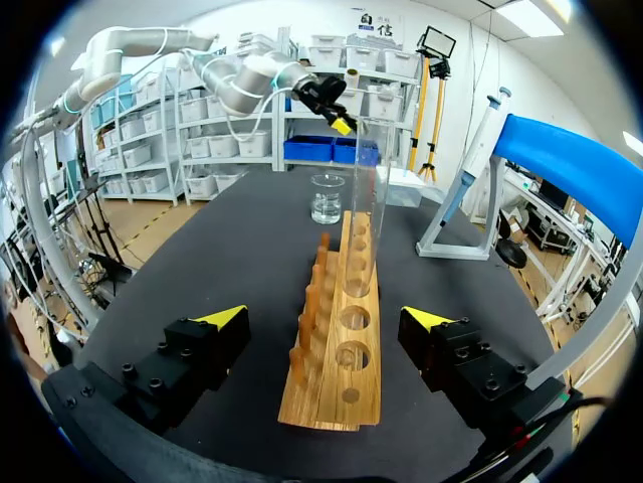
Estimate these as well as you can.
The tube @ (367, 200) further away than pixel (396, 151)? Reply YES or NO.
NO
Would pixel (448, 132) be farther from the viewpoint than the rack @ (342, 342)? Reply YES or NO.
YES
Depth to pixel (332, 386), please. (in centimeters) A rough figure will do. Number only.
10
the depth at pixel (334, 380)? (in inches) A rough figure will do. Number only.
4
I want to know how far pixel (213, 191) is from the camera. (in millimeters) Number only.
2100
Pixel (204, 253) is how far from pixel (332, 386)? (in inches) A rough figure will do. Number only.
12
